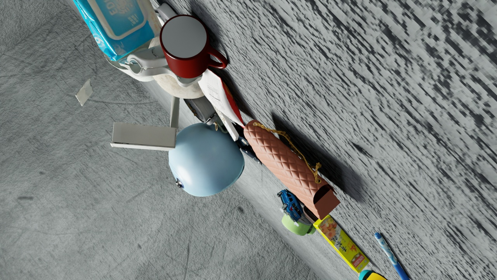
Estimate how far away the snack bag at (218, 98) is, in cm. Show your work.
Endpoints: (202, 74), (244, 126)
Physical span: about 13.5 cm
Span in the image = sqrt((244 - 202)^2 + (126 - 74)^2) = 67 px
Focal length: about 360 px
Depth = focal length * physical span / span in the image = 360 * 13.5 / 67 = 72.5 cm
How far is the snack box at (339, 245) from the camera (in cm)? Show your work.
Endpoints: (319, 219), (363, 269)
Physical span: about 15.3 cm
Span in the image = sqrt((363 - 319)^2 + (269 - 219)^2) = 67 px
Depth = focal length * physical span / span in the image = 360 * 15.3 / 67 = 82.2 cm
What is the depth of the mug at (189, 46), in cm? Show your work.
Endpoints: (169, 19), (203, 72)
Physical span: about 10.1 cm
Span in the image = sqrt((203 - 169)^2 + (72 - 19)^2) = 63 px
Depth = focal length * physical span / span in the image = 360 * 10.1 / 63 = 57.7 cm
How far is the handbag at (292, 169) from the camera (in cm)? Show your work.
Endpoints: (246, 124), (332, 210)
Physical span: about 20.2 cm
Span in the image = sqrt((332 - 246)^2 + (210 - 124)^2) = 122 px
Depth = focal length * physical span / span in the image = 360 * 20.2 / 122 = 59.6 cm
